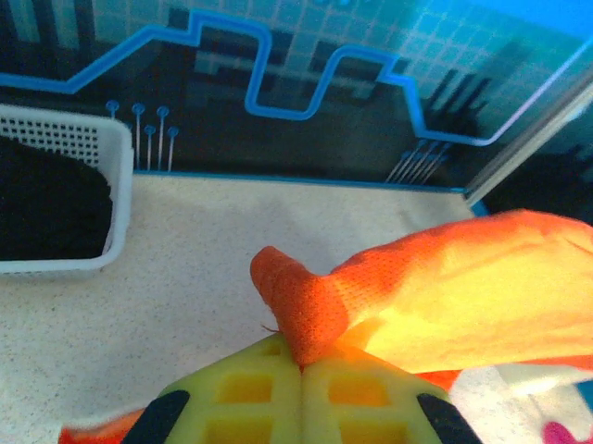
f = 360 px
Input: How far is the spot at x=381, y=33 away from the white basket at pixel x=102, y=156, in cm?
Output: 48.3
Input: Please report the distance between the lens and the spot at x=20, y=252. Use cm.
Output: 45.0
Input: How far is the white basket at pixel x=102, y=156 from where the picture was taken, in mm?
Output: 577
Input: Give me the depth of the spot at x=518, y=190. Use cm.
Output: 87.8
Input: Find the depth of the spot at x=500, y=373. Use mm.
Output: 648
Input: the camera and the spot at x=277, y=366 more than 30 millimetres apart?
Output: yep
